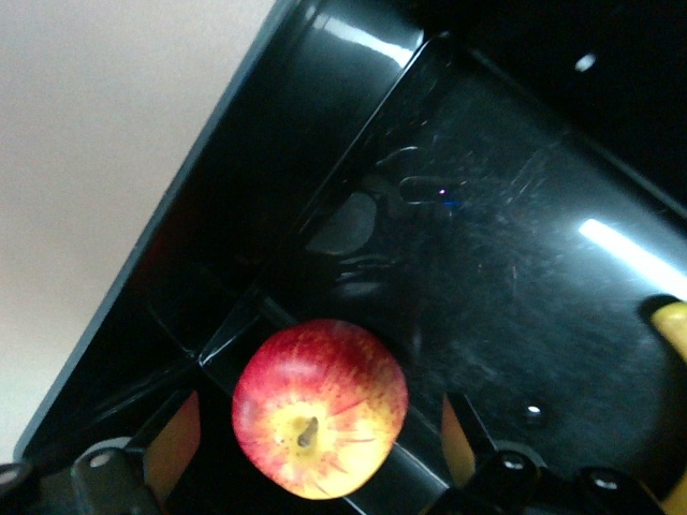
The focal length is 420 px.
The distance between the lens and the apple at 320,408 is 15.3 centimetres.
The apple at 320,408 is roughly 6.4 centimetres across.
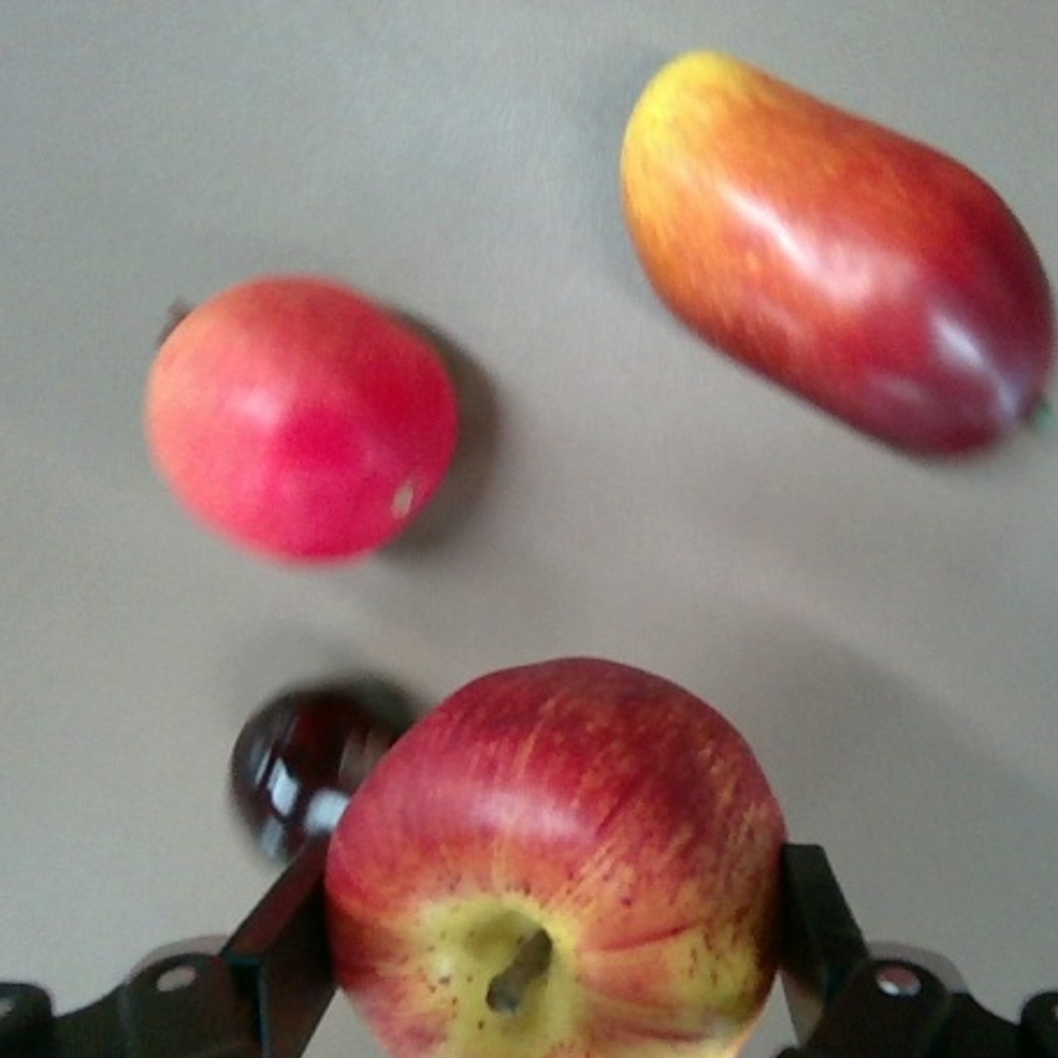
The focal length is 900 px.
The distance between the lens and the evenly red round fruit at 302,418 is 21.7 centimetres.
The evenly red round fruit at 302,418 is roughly 7.6 centimetres across.
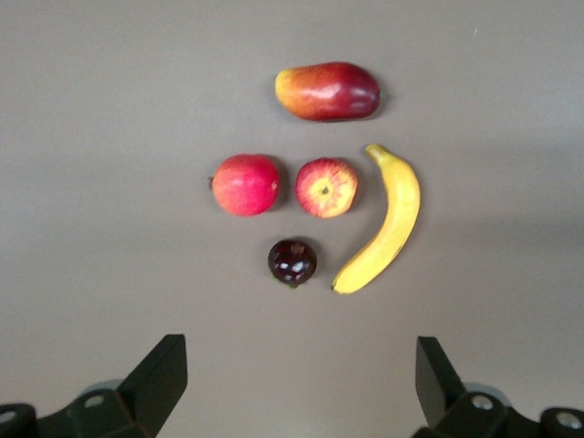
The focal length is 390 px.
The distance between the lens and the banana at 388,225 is 46.2 centimetres.
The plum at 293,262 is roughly 5.8 centimetres across.
